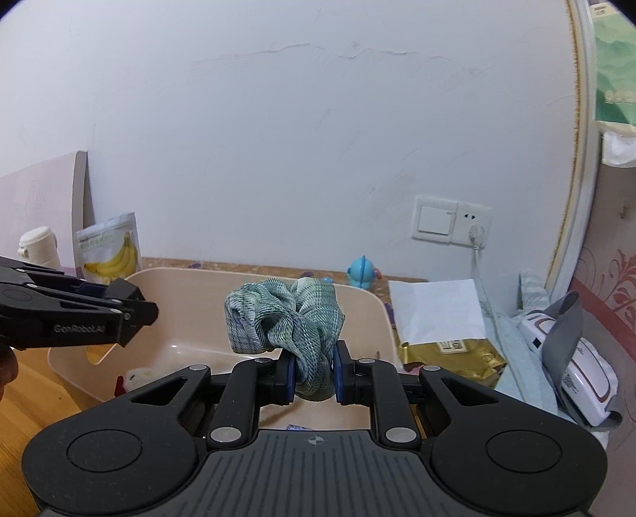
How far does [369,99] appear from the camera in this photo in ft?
1.539

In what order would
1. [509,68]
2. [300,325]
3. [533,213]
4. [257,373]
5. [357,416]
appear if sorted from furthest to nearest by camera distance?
1. [533,213]
2. [509,68]
3. [357,416]
4. [300,325]
5. [257,373]

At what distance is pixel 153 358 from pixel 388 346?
0.302 m

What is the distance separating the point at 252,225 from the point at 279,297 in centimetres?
49.4

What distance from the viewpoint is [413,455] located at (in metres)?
0.050

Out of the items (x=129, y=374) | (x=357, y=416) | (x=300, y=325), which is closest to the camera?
(x=300, y=325)

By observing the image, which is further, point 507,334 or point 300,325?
point 507,334

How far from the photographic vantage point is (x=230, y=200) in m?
0.579

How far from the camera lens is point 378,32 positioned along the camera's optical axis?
0.402 m

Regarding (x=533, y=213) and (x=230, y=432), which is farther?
(x=533, y=213)

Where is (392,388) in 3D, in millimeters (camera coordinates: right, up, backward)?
(22, -31, -79)

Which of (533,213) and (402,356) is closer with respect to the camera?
(402,356)

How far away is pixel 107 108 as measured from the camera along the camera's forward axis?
0.486 m

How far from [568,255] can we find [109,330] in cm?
81.9

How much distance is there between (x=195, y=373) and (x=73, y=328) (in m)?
0.089

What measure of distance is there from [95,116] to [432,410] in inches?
32.87

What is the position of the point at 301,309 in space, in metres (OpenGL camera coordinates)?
(-0.006, -0.013, -0.134)

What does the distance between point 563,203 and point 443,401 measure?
731 mm

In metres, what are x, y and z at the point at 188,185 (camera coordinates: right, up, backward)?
(-0.271, 0.202, -0.569)

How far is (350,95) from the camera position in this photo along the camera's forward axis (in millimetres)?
469

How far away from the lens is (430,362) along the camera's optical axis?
284 mm

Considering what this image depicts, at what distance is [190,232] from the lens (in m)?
0.619

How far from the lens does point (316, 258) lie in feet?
2.040
